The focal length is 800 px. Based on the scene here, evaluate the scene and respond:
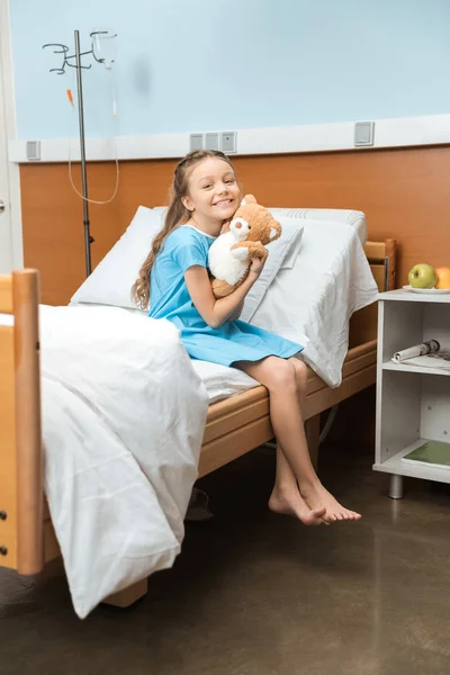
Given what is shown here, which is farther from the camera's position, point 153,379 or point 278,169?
point 278,169

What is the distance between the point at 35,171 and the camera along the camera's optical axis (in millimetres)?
3318

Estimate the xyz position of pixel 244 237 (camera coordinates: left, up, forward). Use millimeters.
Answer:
(-46, 233, 1866)

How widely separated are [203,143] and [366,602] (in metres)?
1.76

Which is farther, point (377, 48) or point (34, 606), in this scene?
point (377, 48)

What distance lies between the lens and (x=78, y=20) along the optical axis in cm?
311

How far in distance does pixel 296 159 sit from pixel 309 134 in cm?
10

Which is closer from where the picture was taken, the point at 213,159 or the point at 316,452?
the point at 213,159

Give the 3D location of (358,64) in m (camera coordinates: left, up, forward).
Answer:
(-0.42, 0.86, 2.53)

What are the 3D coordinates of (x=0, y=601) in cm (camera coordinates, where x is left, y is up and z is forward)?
(46, -55, 165)

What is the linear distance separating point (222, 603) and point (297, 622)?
0.54 ft

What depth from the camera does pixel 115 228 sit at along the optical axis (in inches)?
125

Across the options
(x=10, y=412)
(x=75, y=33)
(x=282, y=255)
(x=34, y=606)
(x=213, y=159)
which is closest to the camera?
(x=10, y=412)

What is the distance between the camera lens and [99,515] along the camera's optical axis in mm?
1226

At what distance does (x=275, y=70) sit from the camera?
8.82 ft

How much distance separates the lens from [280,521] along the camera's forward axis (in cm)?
210

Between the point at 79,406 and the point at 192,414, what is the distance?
0.23m

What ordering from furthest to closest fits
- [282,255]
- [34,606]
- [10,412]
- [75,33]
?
[75,33] → [282,255] → [34,606] → [10,412]

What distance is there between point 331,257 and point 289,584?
980 millimetres

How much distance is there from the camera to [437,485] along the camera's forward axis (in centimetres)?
240

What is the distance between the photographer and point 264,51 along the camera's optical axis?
106 inches

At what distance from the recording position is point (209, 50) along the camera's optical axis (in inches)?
111

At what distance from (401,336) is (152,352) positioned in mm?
1182
